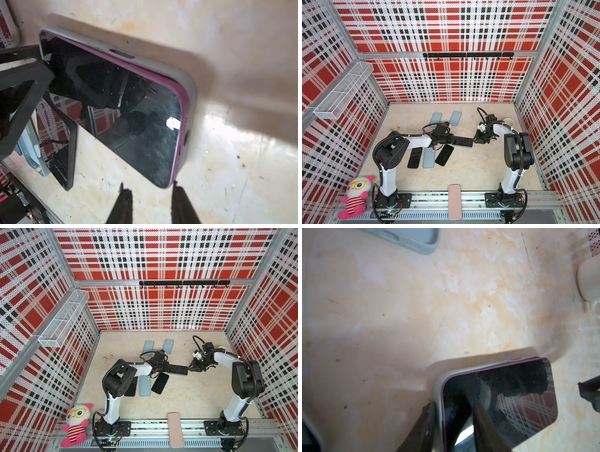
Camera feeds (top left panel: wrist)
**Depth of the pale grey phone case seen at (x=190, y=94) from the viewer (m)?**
~0.109m.

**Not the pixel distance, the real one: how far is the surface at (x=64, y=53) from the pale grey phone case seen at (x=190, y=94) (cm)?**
~10.4cm.

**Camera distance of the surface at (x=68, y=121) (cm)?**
~21.9cm.

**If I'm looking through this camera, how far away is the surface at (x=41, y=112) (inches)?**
~10.0in.

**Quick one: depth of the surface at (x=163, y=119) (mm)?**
~114mm.

